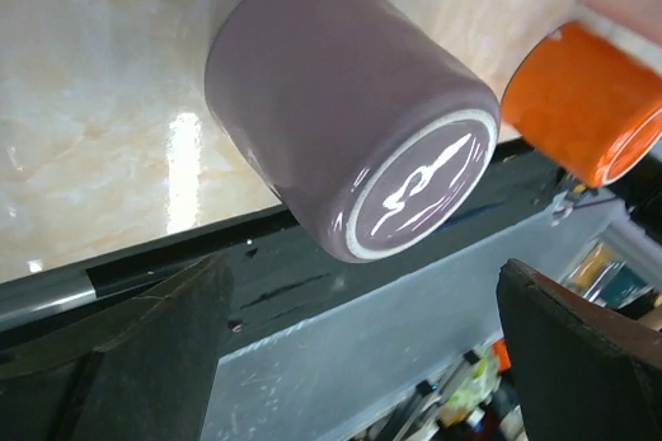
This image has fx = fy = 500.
Operator: Compared to 8 in, is the orange mug at <585, 102> wider?
Robot: No
Operator: How far is the orange mug at <585, 102> from where the picture was taken? Give it in inches.
Robot: 12.4
